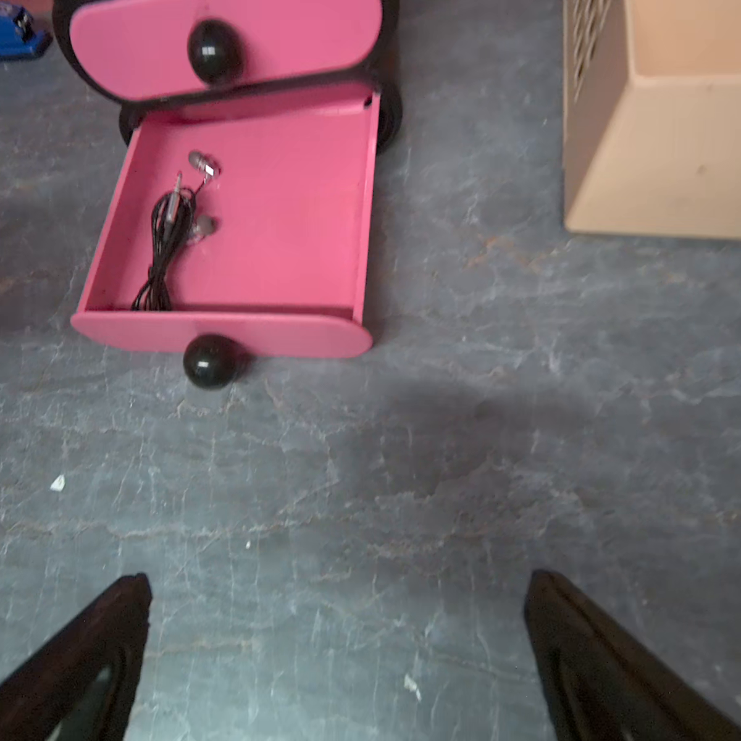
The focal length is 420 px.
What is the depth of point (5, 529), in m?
0.24
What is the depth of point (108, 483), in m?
0.25
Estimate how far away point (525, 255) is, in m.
0.25
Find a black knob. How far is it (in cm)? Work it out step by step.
Location: (213, 42)
Edge pixels: (188, 55), (241, 49)
Size in the image = sqrt((241 - 188)**2 + (55 - 49)**2) = 53 px
Actual size ~ 2.8 cm
Distance = focal length * actual size / size in the image = 420 * 2.8 / 53 = 22.2 cm
